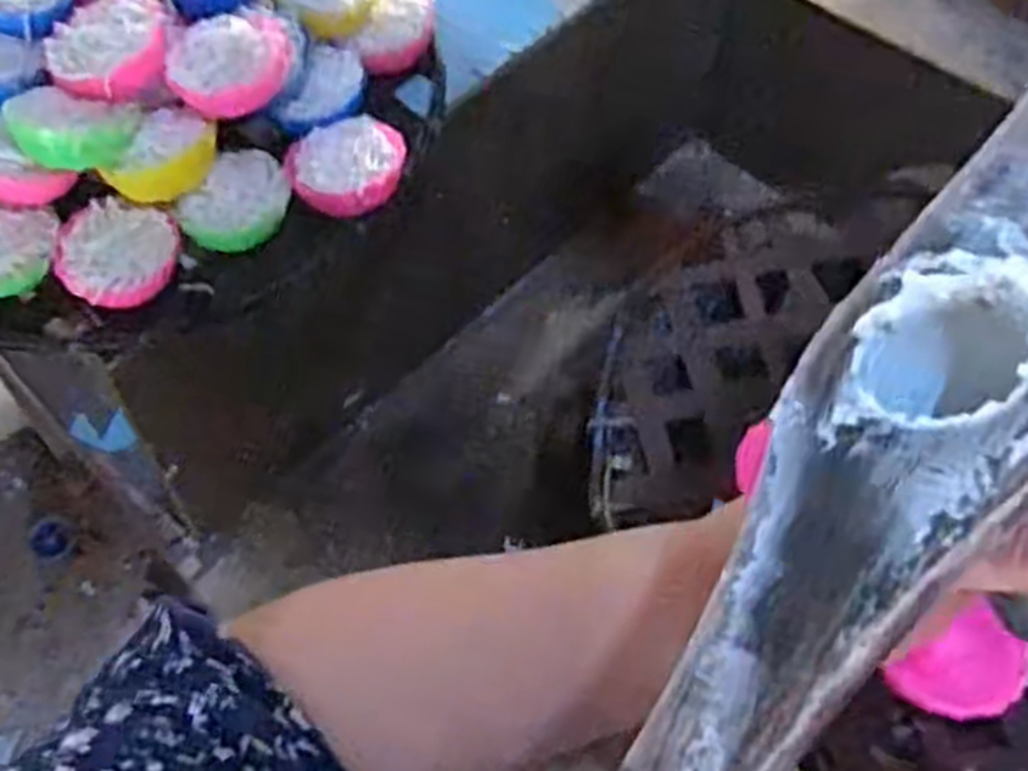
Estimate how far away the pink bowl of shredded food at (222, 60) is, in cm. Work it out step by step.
Opposite edges: (165, 65), (294, 65)
Physical span ≈ 6.5 cm
Apparent span = 294 − 165 = 129 px
Focal length ≈ 1040 px
Distance from the camera = focal length × physical span / apparent span = 1040 × 6.5 / 129 = 52.4 cm
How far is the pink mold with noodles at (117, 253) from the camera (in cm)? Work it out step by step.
Opposite edges: (54, 251), (182, 251)
Physical span ≈ 6.4 cm
Apparent span = 182 − 54 = 128 px
Distance from the camera = focal length × physical span / apparent span = 1040 × 6.4 / 128 = 52.0 cm
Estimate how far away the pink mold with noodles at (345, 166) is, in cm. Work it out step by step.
Opposite edges: (284, 162), (407, 162)
Physical span ≈ 6.4 cm
Apparent span = 407 − 284 = 123 px
Distance from the camera = focal length × physical span / apparent span = 1040 × 6.4 / 123 = 54.1 cm
